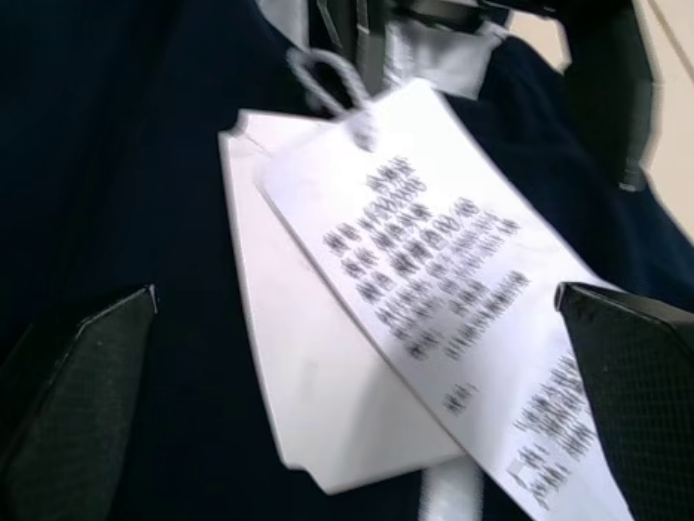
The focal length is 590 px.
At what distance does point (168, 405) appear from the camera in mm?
91

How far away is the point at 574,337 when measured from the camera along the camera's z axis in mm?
99

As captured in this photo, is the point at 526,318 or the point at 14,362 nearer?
the point at 14,362

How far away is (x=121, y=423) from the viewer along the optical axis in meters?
0.081

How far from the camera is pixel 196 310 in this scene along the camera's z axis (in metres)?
0.101

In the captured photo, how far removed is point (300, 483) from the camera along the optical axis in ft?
0.314

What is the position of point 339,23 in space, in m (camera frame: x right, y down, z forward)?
(-0.002, -0.052, 0.127)

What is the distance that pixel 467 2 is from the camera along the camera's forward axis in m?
0.185

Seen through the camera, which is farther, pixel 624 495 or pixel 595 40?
pixel 595 40

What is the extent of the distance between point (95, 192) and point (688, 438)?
97 mm

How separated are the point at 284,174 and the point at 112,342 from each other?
0.189 ft

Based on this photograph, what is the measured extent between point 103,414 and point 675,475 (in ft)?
0.236

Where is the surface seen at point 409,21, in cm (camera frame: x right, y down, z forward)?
(2.1, -7.9, 19.3)

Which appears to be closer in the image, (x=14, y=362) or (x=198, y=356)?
(x=14, y=362)

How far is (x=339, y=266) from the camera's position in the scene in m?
0.118

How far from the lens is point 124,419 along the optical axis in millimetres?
82

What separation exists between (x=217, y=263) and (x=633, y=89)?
0.110 meters
